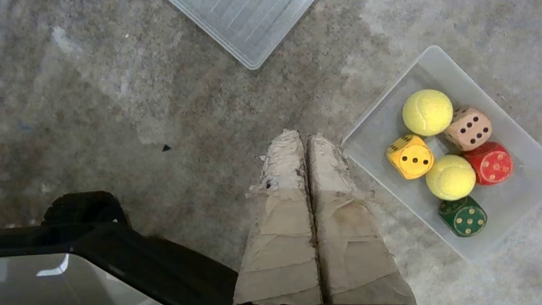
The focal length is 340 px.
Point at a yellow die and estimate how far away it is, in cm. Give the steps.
Pixel: (410, 156)
Opposite edges: (396, 140), (425, 173)
Apparent span = √((425 − 396)² + (173 − 140)²) = 44 px
Physical span ≈ 6.1 cm
Depth = focal length × physical span / apparent span = 340 × 6.1 / 44 = 47.1 cm
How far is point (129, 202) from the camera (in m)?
0.564
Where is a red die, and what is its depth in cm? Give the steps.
Pixel: (489, 158)
Opposite edges: (482, 145), (499, 181)
Apparent span = √((499 − 482)² + (181 − 145)²) = 40 px
Physical span ≈ 5.6 cm
Depth = focal length × physical span / apparent span = 340 × 5.6 / 40 = 47.6 cm
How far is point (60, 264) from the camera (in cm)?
31.9
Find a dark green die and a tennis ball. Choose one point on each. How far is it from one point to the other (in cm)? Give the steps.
Dark green die: pixel (461, 211), depth ≈ 47.9 cm
Tennis ball: pixel (428, 108), depth ≈ 44.6 cm
Gap across the image ≈ 15.5 cm
Depth gap = 47.9 − 44.6 = 3.3 cm
Straight-line distance = √(gap across the image² + depth gap²) = √(15.5² + 3.3²) = 15.8 cm
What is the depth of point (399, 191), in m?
0.528
